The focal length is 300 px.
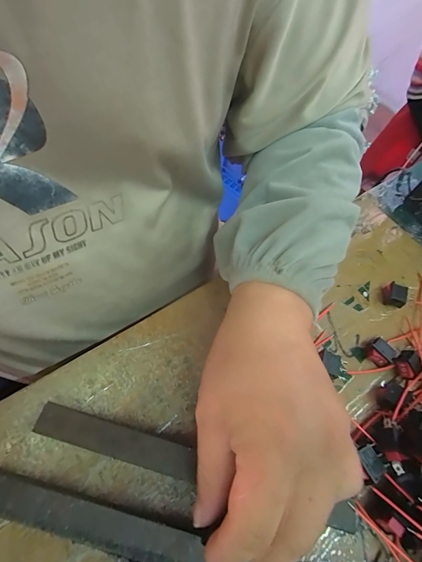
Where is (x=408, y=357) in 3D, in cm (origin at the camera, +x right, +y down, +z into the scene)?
(16.4, 6.3, 25.2)

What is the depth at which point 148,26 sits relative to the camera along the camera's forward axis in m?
0.148

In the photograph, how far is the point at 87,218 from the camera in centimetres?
22.3

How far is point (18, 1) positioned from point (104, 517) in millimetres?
268

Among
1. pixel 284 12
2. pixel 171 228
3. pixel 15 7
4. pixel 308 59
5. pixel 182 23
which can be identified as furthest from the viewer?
pixel 171 228

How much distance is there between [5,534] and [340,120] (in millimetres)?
368

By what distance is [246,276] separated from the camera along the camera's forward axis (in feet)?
0.660

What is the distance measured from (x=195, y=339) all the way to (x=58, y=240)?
13.2 centimetres

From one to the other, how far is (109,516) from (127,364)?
97 mm

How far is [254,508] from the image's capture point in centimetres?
12.9

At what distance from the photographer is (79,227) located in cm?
22.3

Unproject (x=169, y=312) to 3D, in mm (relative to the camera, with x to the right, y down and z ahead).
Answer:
(-37, 28, 271)

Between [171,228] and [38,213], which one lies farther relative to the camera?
[171,228]

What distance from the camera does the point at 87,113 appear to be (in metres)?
0.168

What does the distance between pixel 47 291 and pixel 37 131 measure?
11.2 centimetres

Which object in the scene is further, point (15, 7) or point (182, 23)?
point (182, 23)

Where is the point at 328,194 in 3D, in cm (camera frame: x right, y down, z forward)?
(9.0, -6.6, 23.2)

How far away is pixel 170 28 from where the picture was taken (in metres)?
0.152

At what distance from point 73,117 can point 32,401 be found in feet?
0.639

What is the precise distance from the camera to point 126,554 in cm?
17.5

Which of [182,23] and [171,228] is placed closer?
[182,23]

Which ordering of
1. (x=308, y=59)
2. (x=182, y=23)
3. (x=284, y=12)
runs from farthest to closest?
1. (x=308, y=59)
2. (x=284, y=12)
3. (x=182, y=23)

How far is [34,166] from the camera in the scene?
0.190 metres
